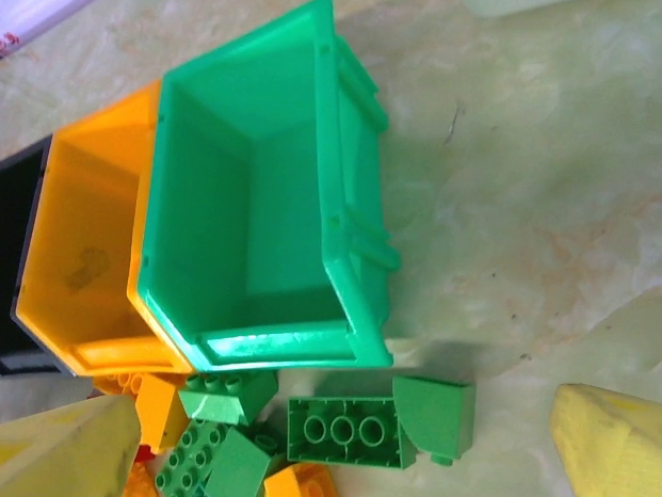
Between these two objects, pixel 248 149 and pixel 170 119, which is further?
pixel 248 149

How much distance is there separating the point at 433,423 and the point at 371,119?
0.538ft

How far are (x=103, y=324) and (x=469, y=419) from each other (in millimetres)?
269

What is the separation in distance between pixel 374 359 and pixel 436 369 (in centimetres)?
3.9

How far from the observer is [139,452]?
289 millimetres

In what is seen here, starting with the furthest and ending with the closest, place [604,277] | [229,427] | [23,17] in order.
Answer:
1. [23,17]
2. [229,427]
3. [604,277]

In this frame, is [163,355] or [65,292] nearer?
[163,355]

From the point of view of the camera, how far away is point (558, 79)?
21.7 centimetres

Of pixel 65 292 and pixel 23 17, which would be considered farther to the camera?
pixel 23 17

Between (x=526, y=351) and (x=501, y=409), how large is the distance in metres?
0.03

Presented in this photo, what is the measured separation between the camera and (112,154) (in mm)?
327

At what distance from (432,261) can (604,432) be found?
155mm

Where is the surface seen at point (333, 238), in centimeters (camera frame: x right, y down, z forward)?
(0.1, -0.4, 17.1)

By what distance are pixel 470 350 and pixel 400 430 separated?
0.05 metres

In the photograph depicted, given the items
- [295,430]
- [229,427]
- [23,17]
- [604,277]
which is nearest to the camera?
[604,277]

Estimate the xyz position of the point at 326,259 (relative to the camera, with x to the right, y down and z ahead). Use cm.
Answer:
(-0.2, 0.5, 16.9)

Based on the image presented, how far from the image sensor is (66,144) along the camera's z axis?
313mm

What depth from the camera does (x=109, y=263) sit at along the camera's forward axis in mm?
329

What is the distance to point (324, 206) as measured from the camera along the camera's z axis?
17.7cm

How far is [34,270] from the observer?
282mm

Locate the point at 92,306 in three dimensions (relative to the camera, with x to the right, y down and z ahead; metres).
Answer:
(-0.179, 0.044, 0.311)

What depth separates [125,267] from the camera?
13.41 inches

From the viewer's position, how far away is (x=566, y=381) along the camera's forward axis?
183 millimetres
